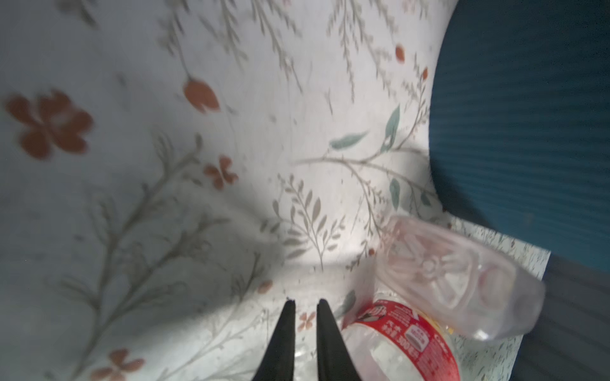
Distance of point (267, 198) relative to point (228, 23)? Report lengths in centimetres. ~6.3 centimetres
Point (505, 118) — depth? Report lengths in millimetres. ~117 millimetres
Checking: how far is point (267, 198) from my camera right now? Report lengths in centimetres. ~9.7 centimetres
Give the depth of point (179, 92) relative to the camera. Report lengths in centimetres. ~7.2 centimetres
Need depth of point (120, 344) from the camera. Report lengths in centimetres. ~7.8 centimetres
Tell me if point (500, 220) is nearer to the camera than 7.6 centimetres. No
